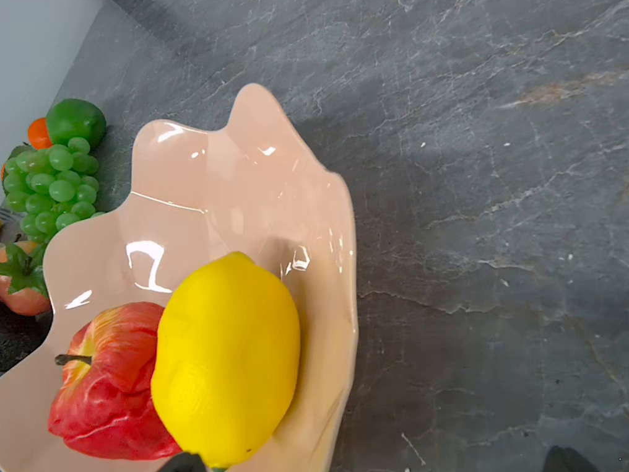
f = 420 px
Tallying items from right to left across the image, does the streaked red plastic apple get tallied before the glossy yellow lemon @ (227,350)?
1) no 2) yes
1)
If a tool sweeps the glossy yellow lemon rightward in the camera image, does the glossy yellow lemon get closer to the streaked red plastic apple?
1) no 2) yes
1)
